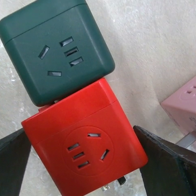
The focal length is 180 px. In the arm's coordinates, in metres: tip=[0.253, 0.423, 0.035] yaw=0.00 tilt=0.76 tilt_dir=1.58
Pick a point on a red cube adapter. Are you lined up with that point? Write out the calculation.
Red cube adapter: at (85, 141)
Going straight down, the gripper lands at: (81, 131)
Offset right in the picture ≈ 0.003 m
Offset up in the picture ≈ 0.005 m (measured in the arm's xy plane; from this camera angle, the point appears below the landing spot)
Picture right, in the arm's axes = (cos(yaw), sin(yaw)) = (cos(0.00), sin(0.00)) = (1.000, 0.000)
Picture up, in the arm's axes = (-sin(yaw), cos(yaw)) = (0.000, 1.000)
Move = offset right × picture right + offset up × picture up = 0.003 × (1.000, 0.000) + 0.005 × (0.000, 1.000) = (0.003, 0.005) m
New position = tip + move = (0.253, 0.423) + (0.003, 0.005) = (0.256, 0.428) m
Distance to move = √(0.003² + 0.005²) = 0.006 m
Lined up (within 0.02 m)? 0.006 < 0.02, so yes
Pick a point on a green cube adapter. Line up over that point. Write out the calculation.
Green cube adapter: at (55, 51)
Going straight down, the gripper lands at: (81, 131)
Offset right in the picture ≈ -0.014 m
Offset up in the picture ≈ 0.056 m
Picture right, in the arm's axes = (cos(yaw), sin(yaw)) = (cos(0.00), sin(0.00)) = (1.000, 0.000)
Picture up, in the arm's axes = (-sin(yaw), cos(yaw)) = (0.000, 1.000)
Move = offset right × picture right + offset up × picture up = -0.014 × (1.000, 0.000) + 0.056 × (0.000, 1.000) = (-0.014, 0.056) m
New position = tip + move = (0.253, 0.423) + (-0.014, 0.056) = (0.239, 0.479) m
Distance to move = √((-0.014)² + 0.056²) = 0.058 m
Lined up before the move (within 0.02 m)? 0.058 ≥ 0.02, so no
